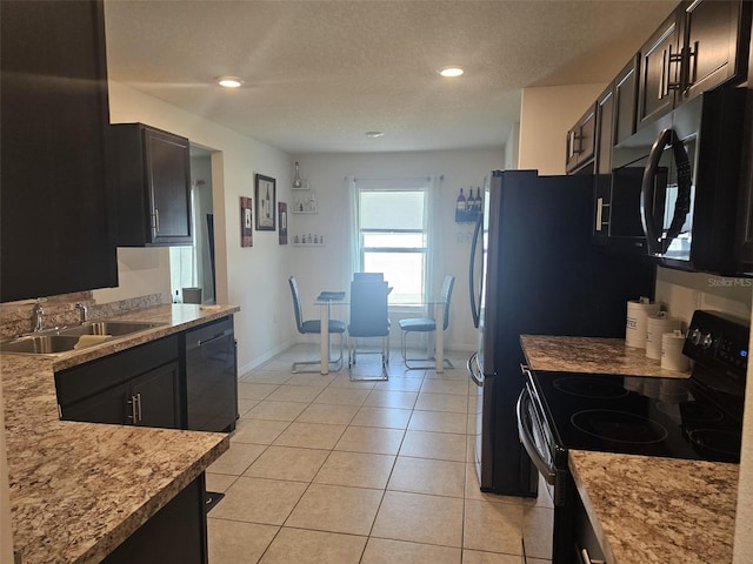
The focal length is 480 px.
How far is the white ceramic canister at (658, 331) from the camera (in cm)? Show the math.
Edges: (672, 316), (646, 356)
Actual size ≈ 19.5 cm
Size in pixels = √((672 − 646)² + (356 − 316)²) = 48 px
Depth = focal length × actual size ÷ size in pixels = 480 × 19.5 ÷ 48 = 195.0 cm
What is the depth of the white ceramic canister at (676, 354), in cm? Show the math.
Edges: (675, 330), (675, 372)
Actual size ≈ 16.0 cm
Size in pixels = 372 − 330 = 42 px
Depth = focal length × actual size ÷ size in pixels = 480 × 16.0 ÷ 42 = 182.9 cm
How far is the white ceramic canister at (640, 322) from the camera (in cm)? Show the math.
Edges: (647, 297), (628, 346)
Actual size ≈ 23.9 cm
Size in pixels = √((647 − 628)² + (346 − 297)²) = 53 px
Depth = focal length × actual size ÷ size in pixels = 480 × 23.9 ÷ 53 = 216.5 cm
